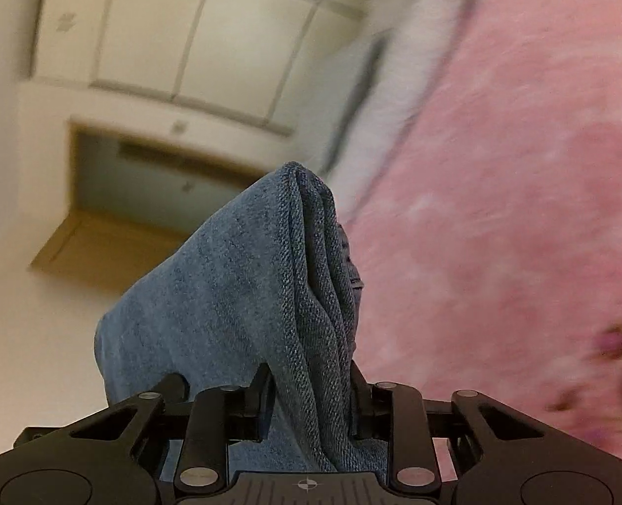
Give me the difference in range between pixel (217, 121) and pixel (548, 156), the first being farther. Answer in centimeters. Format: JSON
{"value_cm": 183.5}
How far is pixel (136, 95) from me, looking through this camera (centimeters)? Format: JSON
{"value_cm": 207.4}
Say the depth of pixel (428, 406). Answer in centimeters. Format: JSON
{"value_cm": 8.5}
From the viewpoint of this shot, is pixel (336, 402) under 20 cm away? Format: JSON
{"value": true}
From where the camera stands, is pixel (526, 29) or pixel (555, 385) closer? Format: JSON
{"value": "pixel (555, 385)"}
